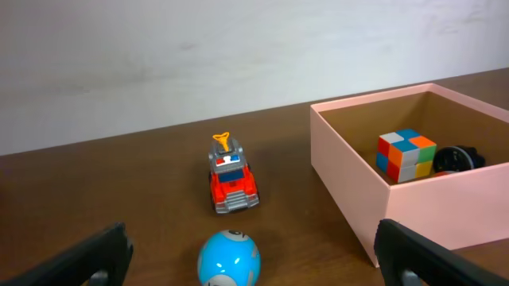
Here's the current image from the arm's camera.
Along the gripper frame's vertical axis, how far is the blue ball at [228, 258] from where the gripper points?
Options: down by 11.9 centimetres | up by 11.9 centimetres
down by 11.9 centimetres
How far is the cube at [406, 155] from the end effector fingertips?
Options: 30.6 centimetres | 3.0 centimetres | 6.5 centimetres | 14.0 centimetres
30.6 centimetres
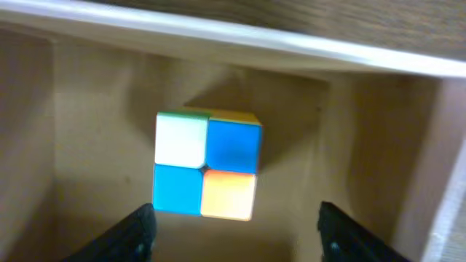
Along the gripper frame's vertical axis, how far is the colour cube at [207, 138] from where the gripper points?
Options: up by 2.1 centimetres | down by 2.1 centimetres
up by 2.1 centimetres
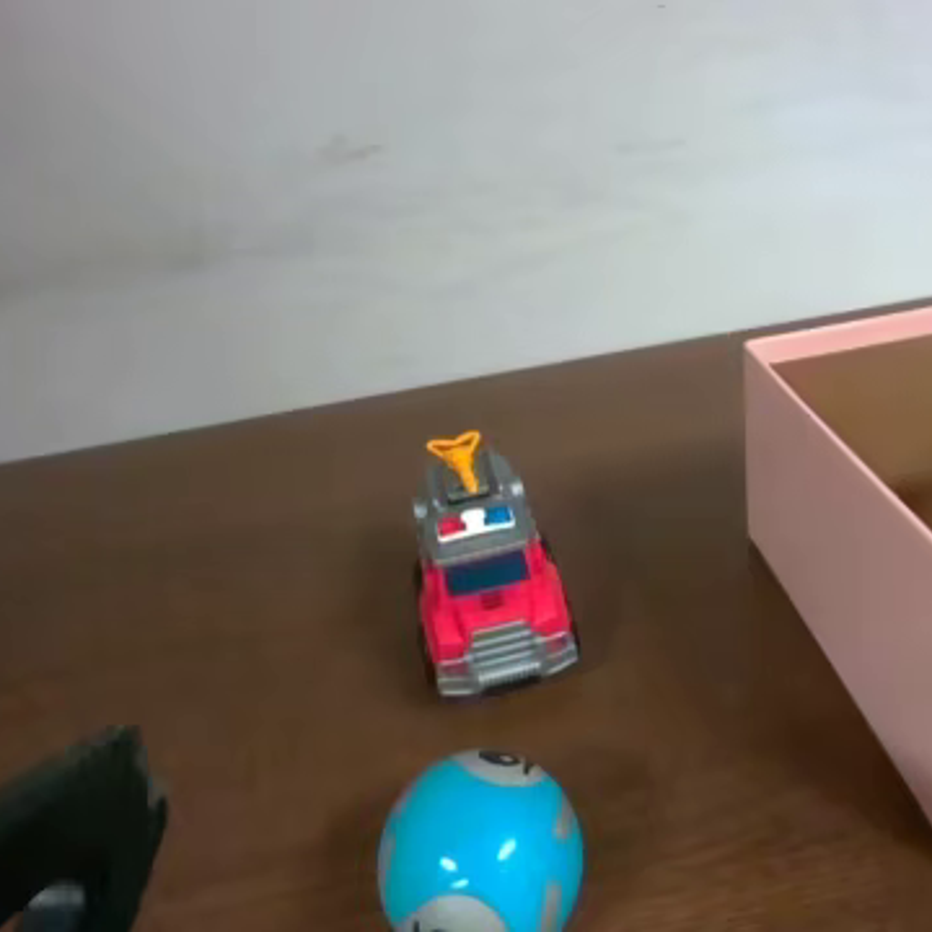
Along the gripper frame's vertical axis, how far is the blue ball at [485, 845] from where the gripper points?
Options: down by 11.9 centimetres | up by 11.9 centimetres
down by 11.9 centimetres
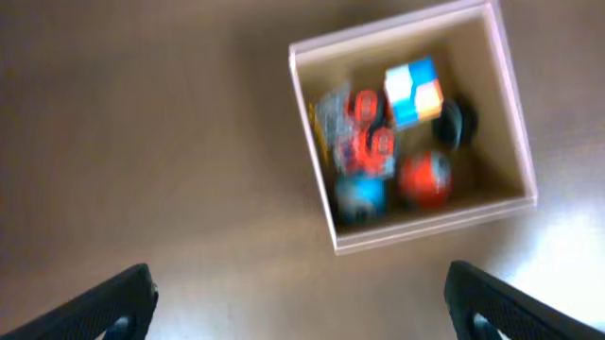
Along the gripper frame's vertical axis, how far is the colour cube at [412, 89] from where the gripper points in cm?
up by 0.7 centimetres
